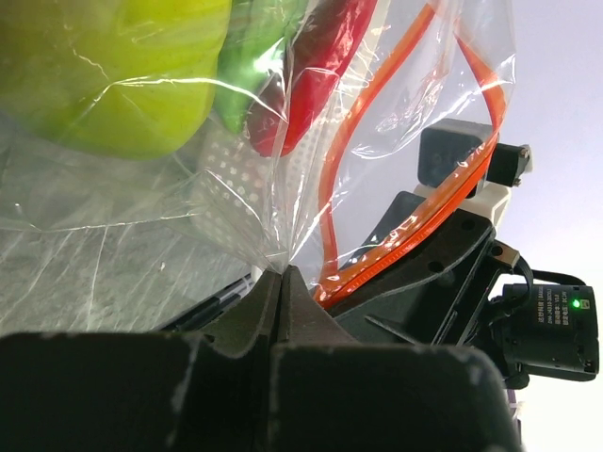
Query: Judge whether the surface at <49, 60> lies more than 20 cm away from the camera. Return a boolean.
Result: false
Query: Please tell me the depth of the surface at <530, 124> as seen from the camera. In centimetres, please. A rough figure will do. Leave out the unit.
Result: 70
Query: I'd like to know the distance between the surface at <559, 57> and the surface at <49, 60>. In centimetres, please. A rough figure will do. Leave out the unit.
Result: 83
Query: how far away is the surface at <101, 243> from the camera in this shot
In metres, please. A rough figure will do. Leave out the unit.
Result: 0.24
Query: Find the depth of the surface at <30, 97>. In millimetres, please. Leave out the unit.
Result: 158
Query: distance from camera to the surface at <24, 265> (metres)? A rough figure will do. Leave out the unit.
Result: 0.19
